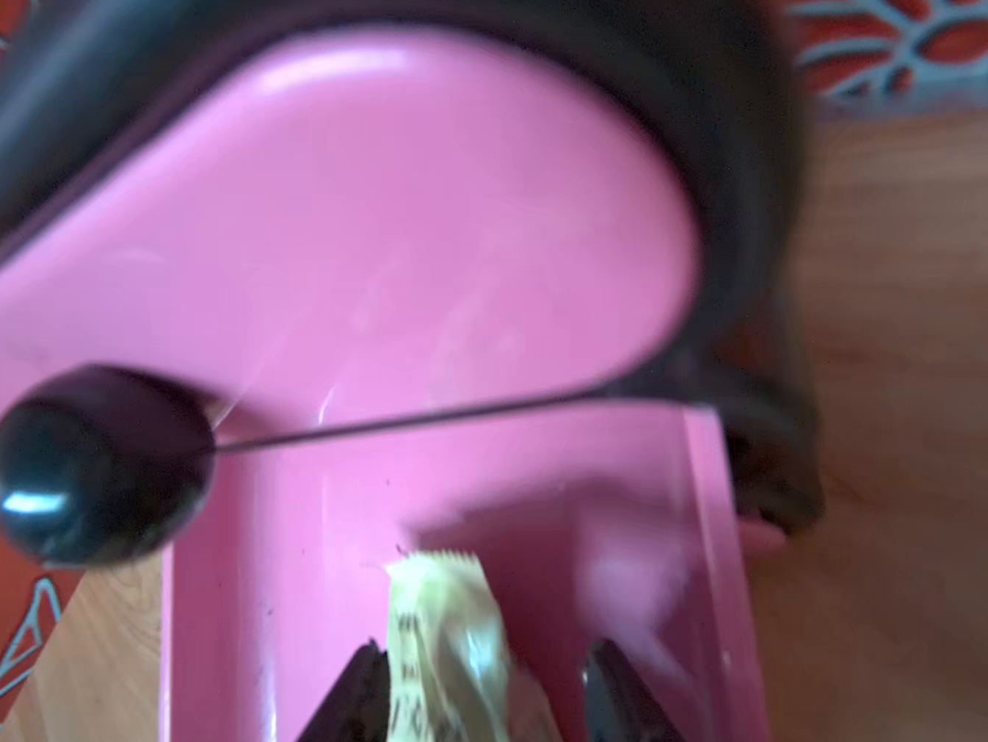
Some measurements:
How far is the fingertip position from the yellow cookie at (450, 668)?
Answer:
15 millimeters
